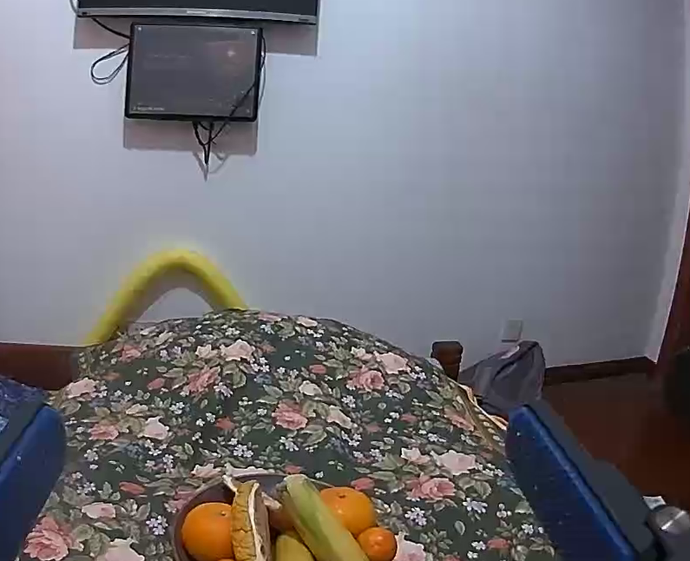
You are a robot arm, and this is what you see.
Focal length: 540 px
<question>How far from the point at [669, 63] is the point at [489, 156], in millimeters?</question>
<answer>1077 millimeters</answer>
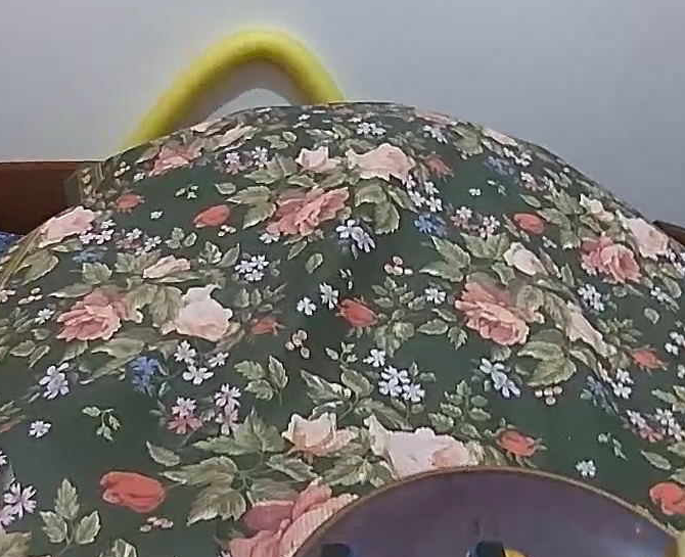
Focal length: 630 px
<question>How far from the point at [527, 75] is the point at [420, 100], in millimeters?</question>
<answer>249 millimeters</answer>
